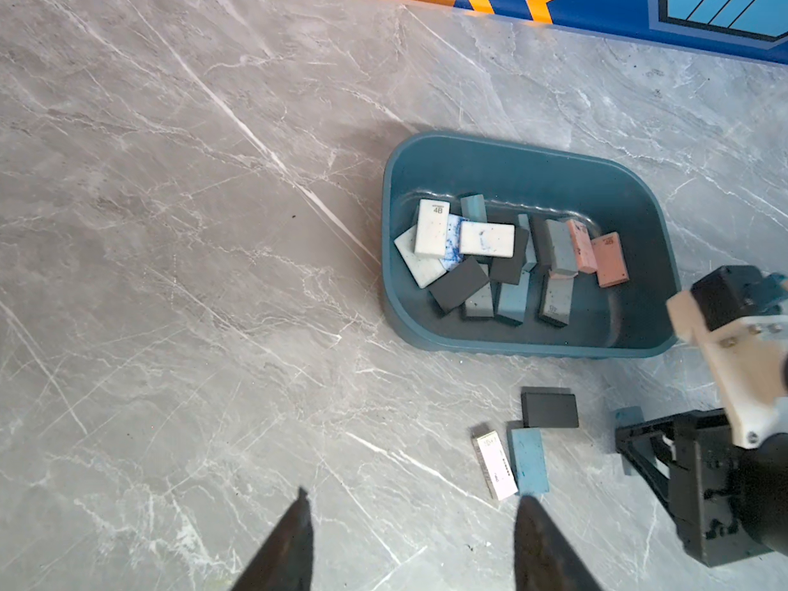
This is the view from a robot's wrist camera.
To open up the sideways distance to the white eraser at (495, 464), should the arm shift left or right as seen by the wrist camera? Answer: Left
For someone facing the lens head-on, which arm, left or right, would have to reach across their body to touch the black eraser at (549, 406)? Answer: Right
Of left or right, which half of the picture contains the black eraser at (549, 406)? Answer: Right
